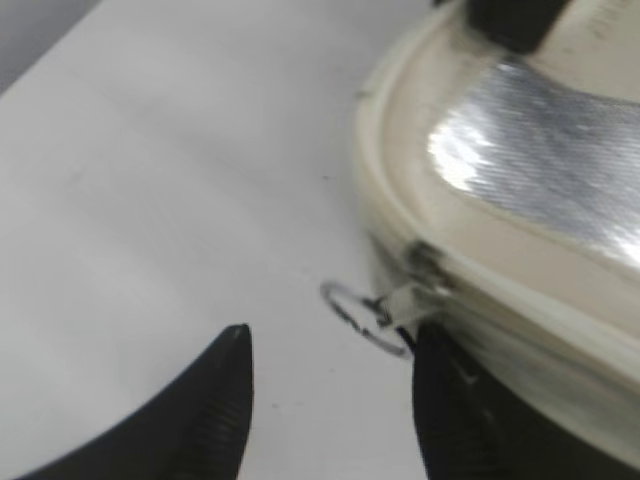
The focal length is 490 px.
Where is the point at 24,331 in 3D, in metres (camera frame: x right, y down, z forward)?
(-0.154, 0.056, 0.259)

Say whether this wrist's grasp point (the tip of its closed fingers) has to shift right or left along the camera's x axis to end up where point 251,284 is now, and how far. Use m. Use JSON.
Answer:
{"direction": "left", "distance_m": 0.038}

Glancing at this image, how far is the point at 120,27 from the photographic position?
0.344 m

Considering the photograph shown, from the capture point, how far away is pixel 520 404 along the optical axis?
8.3 cm

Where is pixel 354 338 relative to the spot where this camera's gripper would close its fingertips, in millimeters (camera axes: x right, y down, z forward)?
(14, 20, 118)

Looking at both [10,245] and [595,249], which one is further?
[10,245]

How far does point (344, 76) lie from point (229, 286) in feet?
0.483

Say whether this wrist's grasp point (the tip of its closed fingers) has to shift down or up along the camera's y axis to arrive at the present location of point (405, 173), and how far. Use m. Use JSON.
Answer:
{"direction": "up", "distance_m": 0.047}

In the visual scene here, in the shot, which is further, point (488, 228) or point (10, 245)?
point (10, 245)

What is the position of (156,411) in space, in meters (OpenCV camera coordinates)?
(-0.026, 0.030, 0.079)

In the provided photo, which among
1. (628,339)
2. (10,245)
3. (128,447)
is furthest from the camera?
(10,245)

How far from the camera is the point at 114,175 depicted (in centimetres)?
29.4

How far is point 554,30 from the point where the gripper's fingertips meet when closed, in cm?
10.0

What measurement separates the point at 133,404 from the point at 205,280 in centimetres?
6.7

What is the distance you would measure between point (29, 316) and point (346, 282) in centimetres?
16.8

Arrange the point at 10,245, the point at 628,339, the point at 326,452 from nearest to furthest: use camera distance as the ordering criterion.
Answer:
the point at 628,339, the point at 326,452, the point at 10,245

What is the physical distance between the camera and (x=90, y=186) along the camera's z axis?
0.292 m

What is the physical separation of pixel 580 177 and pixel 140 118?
0.879ft

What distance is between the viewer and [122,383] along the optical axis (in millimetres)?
242

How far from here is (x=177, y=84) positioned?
0.317 meters

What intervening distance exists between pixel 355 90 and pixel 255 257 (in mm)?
120

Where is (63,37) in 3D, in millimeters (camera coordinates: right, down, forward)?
(-181, -131, 350)

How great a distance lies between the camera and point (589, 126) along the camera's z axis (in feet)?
0.377

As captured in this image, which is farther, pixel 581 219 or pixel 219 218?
pixel 219 218

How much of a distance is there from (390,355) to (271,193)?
10.9cm

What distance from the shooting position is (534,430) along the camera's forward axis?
7.5 cm

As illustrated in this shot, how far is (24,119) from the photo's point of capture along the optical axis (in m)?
0.320
